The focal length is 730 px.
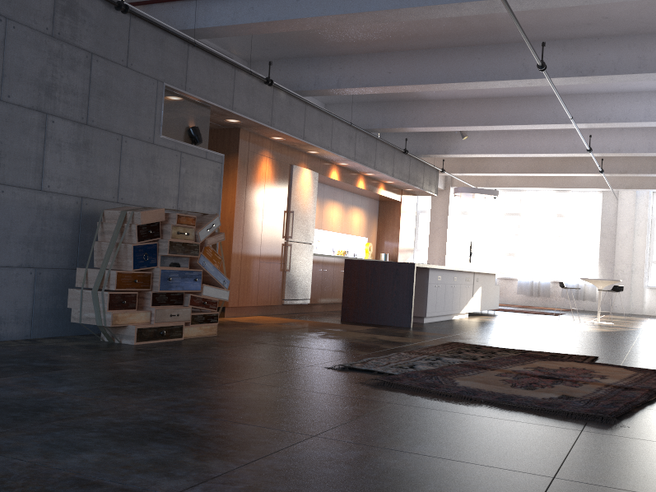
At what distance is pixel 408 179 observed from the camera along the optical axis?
1565cm

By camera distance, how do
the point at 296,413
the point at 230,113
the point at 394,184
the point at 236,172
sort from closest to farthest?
the point at 296,413 < the point at 230,113 < the point at 236,172 < the point at 394,184

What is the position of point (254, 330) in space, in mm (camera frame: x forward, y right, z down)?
(8734, -879, 1013)

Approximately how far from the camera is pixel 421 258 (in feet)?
82.6

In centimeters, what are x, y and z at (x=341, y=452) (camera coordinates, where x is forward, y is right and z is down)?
(319, 6, 91)

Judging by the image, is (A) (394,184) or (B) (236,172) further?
(A) (394,184)

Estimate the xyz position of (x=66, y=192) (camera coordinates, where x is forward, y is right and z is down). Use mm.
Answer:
(6823, -2447, -503)

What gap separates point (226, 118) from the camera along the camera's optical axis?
9.75 metres

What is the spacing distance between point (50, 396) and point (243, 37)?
24.1ft

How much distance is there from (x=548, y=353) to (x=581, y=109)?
18.5ft

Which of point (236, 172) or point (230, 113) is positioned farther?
point (236, 172)

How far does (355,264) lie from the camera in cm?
1119

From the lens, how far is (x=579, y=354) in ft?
27.4

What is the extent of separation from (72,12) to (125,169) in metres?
1.59

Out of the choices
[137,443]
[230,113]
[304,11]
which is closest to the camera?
[137,443]

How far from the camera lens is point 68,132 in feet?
22.4

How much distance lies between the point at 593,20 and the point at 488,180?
503 inches

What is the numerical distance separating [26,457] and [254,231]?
8.16 metres

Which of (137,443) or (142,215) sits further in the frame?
(142,215)

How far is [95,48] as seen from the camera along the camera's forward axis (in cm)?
708

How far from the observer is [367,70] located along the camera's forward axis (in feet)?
35.0

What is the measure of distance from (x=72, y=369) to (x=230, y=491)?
2.79 meters

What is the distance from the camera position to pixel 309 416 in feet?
12.8
